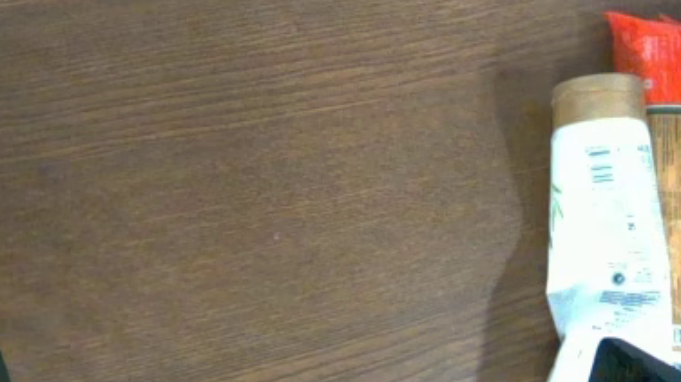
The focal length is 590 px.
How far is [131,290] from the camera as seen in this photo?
13.11 inches

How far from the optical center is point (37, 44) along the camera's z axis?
13.62 inches

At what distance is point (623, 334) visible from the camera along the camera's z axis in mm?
311

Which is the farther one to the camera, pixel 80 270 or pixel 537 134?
pixel 537 134

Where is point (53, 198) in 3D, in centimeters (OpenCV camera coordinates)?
(-16.9, 0.4, 33.5)

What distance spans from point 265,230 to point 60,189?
12.3 centimetres

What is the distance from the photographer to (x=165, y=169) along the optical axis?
343mm

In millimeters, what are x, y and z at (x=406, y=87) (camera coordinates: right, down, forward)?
(40, -64, 363)

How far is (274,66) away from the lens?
357 mm

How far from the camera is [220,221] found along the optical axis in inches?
13.48

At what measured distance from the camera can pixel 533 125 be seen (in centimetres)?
36.7

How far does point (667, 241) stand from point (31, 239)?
0.36 meters

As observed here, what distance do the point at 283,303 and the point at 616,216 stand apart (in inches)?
7.42

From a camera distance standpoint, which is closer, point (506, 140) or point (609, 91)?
point (609, 91)

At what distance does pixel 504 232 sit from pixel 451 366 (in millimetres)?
84

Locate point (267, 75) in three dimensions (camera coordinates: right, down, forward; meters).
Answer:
(-0.045, -0.071, 0.356)

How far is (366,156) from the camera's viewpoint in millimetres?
355

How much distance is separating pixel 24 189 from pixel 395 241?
22.1 cm

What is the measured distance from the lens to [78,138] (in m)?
0.34

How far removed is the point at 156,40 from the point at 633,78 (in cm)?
28.0

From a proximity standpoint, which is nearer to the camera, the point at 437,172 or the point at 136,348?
the point at 136,348
